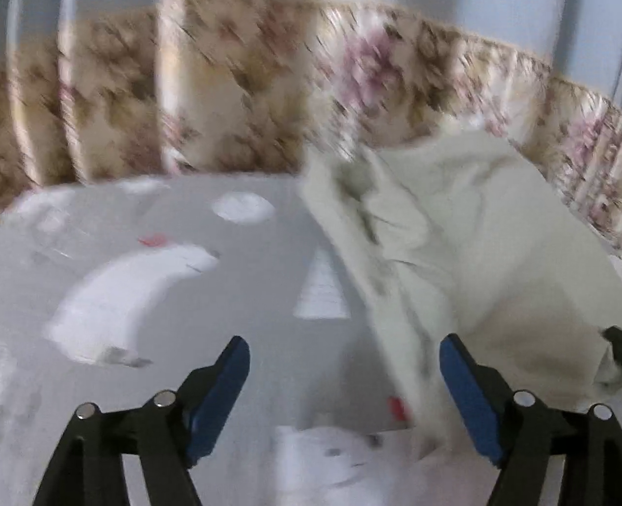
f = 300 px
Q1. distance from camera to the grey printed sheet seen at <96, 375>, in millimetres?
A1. Approximately 154 mm

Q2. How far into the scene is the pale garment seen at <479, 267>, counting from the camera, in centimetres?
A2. Approximately 16.9 cm

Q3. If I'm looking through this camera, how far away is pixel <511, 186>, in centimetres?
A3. Approximately 21.3 cm

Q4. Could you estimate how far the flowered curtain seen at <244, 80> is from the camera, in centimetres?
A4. Approximately 35.7 cm

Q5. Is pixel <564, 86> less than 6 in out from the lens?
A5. No

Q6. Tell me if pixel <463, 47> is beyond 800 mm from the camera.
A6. No

